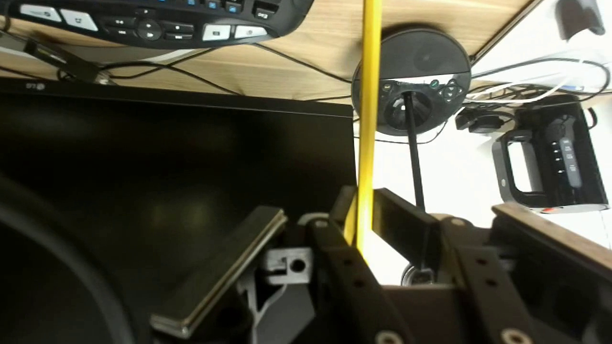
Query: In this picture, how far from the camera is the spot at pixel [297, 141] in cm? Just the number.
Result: 42.1
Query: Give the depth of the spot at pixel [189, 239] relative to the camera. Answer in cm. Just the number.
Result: 36.4
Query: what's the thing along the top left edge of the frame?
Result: It's a black keyboard with some white or light grey keys, only partly in view.
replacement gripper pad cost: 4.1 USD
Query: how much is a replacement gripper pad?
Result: A replacement gripper pad costs 4.1 USD.
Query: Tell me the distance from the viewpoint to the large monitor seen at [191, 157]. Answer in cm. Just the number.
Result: 38.7
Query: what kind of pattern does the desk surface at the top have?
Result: It has a light brown wood grain pattern.
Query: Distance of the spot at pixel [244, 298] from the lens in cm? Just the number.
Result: 9.0
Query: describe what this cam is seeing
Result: The view looks upside down, with a dark LG monitor on the left, a keyboard and cables on a wooden desk at the top, a round black device to the right, and a yellow stick by the gripper at the bottom.
